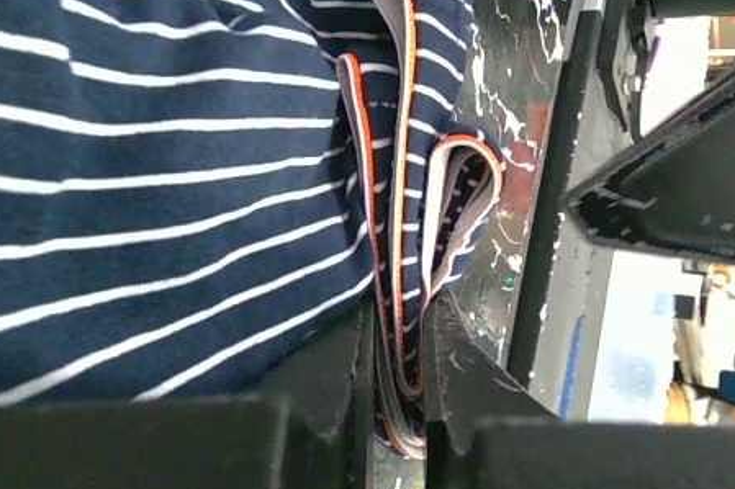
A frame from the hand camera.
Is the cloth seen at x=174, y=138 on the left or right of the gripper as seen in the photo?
I'd say left.
